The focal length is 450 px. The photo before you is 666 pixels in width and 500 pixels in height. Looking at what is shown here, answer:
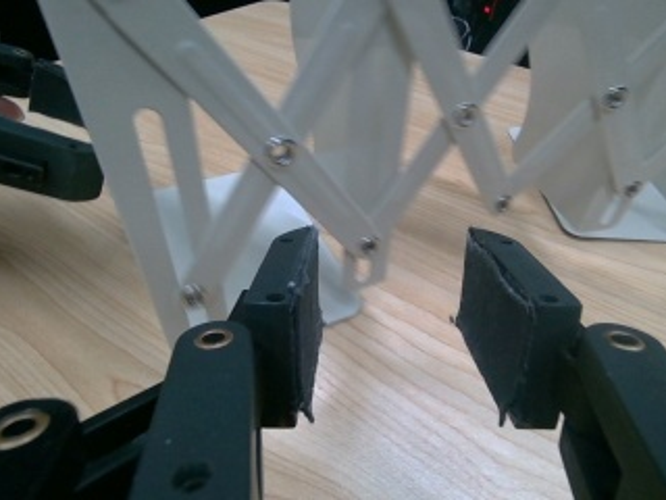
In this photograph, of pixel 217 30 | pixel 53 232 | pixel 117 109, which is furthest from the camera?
pixel 217 30

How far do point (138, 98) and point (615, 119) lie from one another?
0.610ft

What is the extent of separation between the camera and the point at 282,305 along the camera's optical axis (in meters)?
0.075

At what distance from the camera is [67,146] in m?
0.177

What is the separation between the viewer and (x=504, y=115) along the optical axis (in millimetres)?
372

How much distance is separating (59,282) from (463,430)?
0.200 metres

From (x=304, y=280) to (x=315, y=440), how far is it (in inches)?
4.28

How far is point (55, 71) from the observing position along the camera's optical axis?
0.677ft

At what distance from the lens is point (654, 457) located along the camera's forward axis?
1.85 inches

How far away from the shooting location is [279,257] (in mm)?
93

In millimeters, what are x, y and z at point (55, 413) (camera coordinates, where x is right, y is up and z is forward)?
(-35, -21, 58)

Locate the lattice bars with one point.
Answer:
(313, 176)

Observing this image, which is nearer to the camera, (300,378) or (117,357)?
(300,378)

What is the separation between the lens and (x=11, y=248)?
9.57 inches

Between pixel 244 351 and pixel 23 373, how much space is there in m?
0.171

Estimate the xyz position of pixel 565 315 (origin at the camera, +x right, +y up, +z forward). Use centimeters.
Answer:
(3.8, -1.1, 7.1)

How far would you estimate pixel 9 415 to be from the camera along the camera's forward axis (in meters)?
0.058

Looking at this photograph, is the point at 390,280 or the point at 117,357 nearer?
the point at 117,357
